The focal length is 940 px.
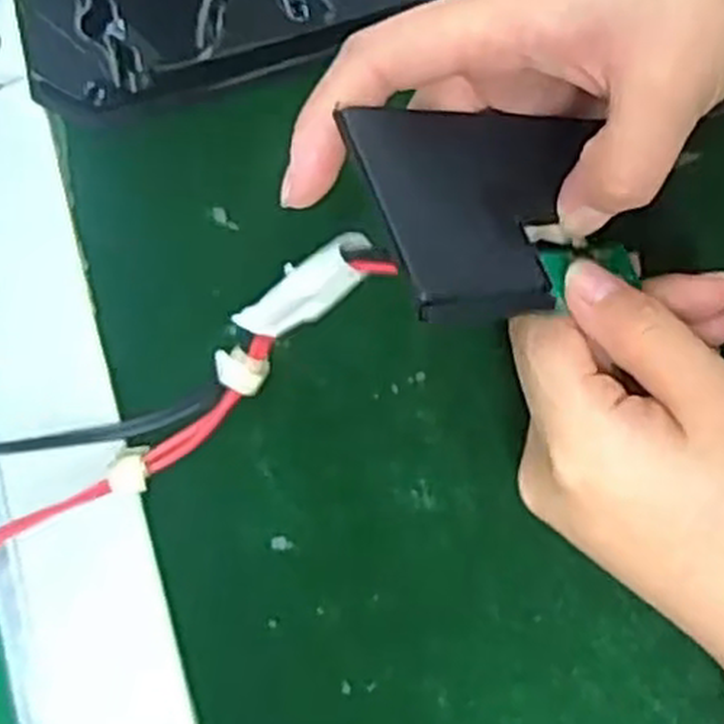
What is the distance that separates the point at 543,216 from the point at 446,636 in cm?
13.0

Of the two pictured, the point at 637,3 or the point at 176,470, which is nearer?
the point at 637,3

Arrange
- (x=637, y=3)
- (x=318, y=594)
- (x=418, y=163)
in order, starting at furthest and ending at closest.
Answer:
(x=318, y=594) > (x=418, y=163) > (x=637, y=3)

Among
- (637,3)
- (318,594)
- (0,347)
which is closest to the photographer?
(637,3)

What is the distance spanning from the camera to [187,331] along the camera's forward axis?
0.32 meters

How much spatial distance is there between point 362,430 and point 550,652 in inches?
3.41

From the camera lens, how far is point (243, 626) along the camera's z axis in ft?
0.99

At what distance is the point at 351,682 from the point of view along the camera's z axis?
11.49 inches

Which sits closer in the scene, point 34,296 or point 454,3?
point 454,3

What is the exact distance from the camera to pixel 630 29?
20.1 cm

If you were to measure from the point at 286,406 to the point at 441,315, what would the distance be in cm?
11.2

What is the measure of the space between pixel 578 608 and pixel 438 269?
0.13 m

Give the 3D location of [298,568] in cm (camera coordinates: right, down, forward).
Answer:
(-1.7, 6.1, 30.0)

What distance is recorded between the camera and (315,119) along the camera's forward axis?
0.736ft

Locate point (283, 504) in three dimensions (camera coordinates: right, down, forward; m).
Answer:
(-0.022, 0.043, 0.304)

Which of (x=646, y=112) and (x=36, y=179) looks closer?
(x=646, y=112)

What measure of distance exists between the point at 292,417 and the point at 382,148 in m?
0.11

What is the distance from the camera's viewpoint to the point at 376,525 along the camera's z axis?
0.29 meters

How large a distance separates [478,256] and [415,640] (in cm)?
13.0

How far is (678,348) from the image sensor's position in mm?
216

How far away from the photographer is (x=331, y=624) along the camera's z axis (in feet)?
0.97

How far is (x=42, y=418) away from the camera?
32.2 cm

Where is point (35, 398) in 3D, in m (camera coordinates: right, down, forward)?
(-0.100, 0.010, 0.325)
